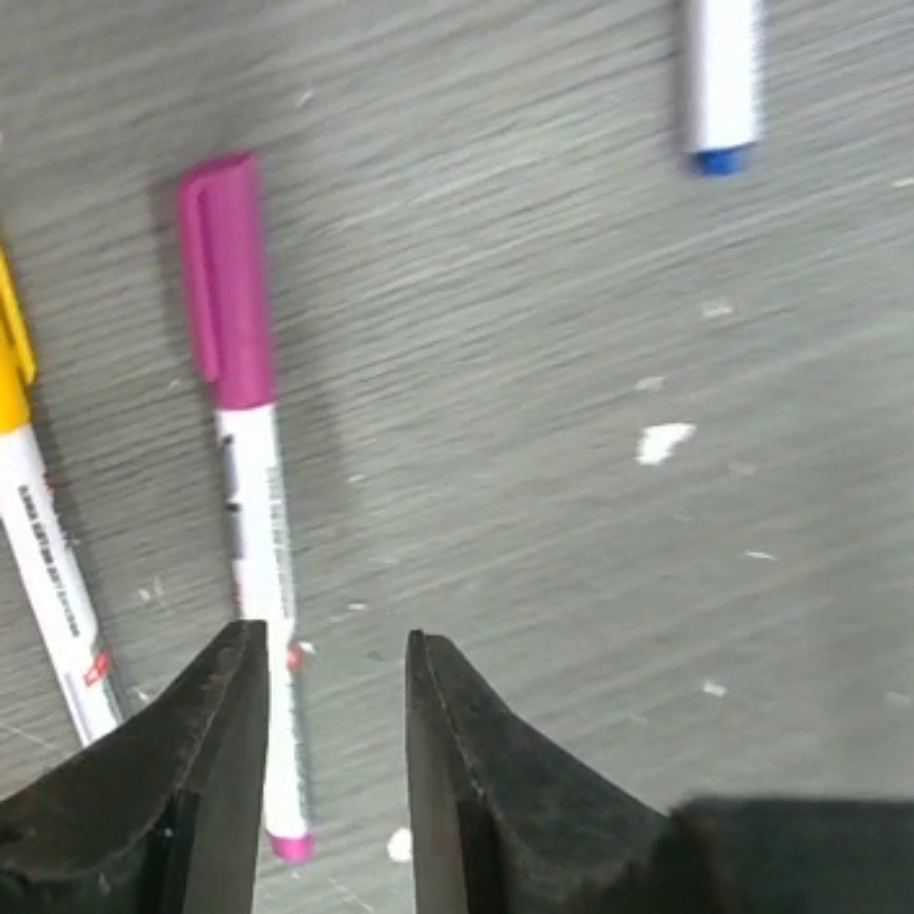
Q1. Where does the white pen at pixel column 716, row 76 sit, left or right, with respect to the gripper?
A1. right

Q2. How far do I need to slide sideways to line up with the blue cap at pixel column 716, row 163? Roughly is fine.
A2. 3 inches right

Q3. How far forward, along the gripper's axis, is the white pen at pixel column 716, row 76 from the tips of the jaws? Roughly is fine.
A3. around 3 inches

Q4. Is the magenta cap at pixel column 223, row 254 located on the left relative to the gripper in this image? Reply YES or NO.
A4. YES

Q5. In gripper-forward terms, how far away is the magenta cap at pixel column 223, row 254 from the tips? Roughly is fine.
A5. around 2 inches

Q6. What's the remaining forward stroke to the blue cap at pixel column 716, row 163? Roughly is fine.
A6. around 3 inches

